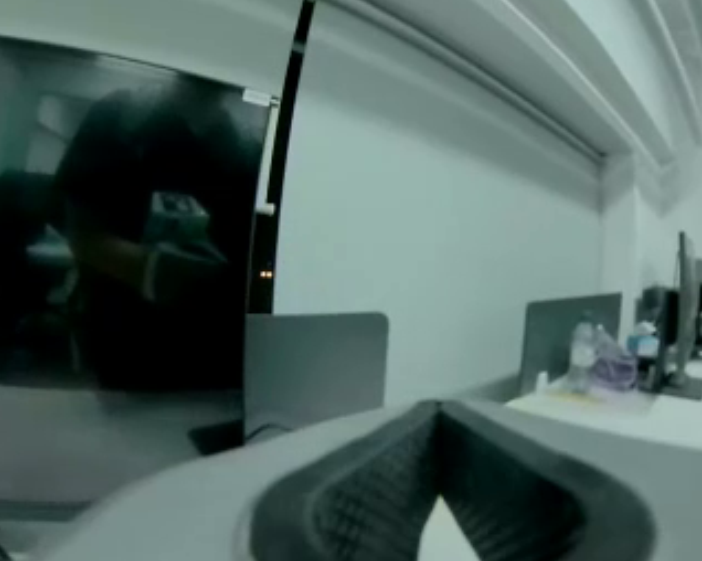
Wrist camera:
> Which is at a greater distance from the camera, the surface at [190, 442] or the surface at [603, 286]?
surface at [603, 286]
> Estimate the distance from the camera to the surface at [480, 186]. Give it in centimeters. Leave out the unit.
81.5
> How far does the surface at [665, 157] sit from the surface at [603, 286], in centimeters? Leave out the unit.
104.2
> Measured from the camera, is the surface at [665, 157] farther than the surface at [619, 208]? Write 1 for yes and 0 for no.
1
> What's the depth of the surface at [568, 58] in this frame, in centimeters? Leave out the unit.
80.4
